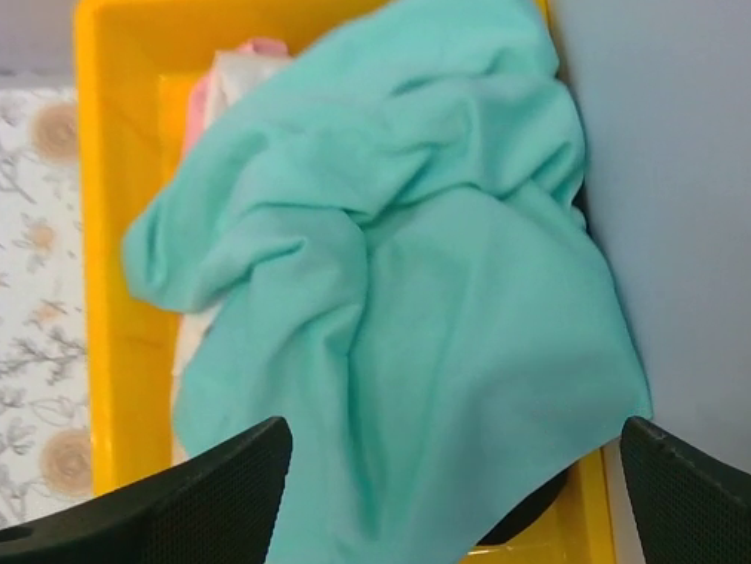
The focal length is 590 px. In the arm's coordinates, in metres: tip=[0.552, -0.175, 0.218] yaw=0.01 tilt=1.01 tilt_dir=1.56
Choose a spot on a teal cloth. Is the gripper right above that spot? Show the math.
Teal cloth: at (374, 212)
Going straight down, the gripper lands at: (447, 434)
Error right in the image ≈ -0.031 m
Error up in the image ≈ 0.092 m
Image right, in the arm's axes = (cos(yaw), sin(yaw)) = (cos(0.01), sin(0.01)) = (1.000, 0.010)
Image up, in the arm's axes = (-sin(yaw), cos(yaw)) = (-0.010, 1.000)
Move = error right * image right + error up * image up = -0.031 * (1.000, 0.010) + 0.092 * (-0.010, 1.000) = (-0.032, 0.092) m
New position = tip + move = (0.552, -0.175) + (-0.032, 0.092) = (0.520, -0.083) m
Distance to move = sqrt((-0.032)^2 + 0.092^2) = 0.097 m
Lined up (within 0.02 m)? 0.097 >= 0.02, so no
